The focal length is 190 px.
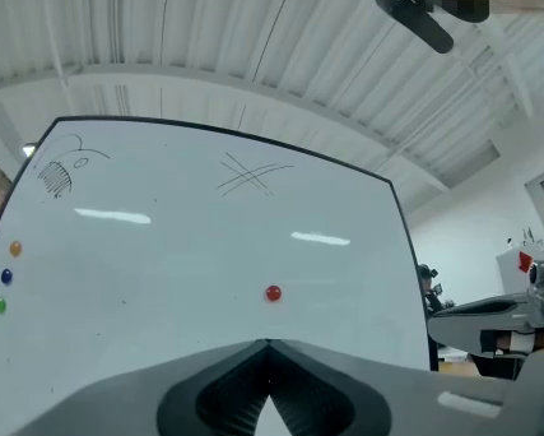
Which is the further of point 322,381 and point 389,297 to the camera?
point 389,297

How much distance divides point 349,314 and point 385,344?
0.144 m

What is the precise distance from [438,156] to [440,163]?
17.7 cm

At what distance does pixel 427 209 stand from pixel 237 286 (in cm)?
399.4

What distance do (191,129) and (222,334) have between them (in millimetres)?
524

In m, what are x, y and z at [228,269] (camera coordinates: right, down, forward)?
(-0.084, 0.099, 0.355)

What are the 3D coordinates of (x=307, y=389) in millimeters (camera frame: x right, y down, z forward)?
(16, 72, 62)

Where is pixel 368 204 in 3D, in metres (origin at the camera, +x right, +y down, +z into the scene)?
(0.319, -0.051, 0.605)

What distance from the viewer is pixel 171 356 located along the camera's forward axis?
24.5cm

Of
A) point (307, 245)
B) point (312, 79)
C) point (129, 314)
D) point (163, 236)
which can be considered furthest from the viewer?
point (312, 79)

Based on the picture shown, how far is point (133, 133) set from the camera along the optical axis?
0.442 metres

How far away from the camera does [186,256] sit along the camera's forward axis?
1.119 feet

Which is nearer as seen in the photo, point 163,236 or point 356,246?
point 163,236

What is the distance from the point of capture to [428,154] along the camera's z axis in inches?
81.73

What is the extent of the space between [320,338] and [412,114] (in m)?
2.287

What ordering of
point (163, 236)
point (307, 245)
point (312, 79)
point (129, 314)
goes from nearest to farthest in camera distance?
point (129, 314) → point (163, 236) → point (307, 245) → point (312, 79)

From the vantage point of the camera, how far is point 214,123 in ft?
7.319

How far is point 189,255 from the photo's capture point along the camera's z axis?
0.344 meters

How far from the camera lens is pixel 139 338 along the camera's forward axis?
9.53 inches

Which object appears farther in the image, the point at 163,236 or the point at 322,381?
the point at 163,236

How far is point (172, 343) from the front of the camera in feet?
0.843

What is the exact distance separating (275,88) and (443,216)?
329.7 cm

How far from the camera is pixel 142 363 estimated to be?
222 millimetres
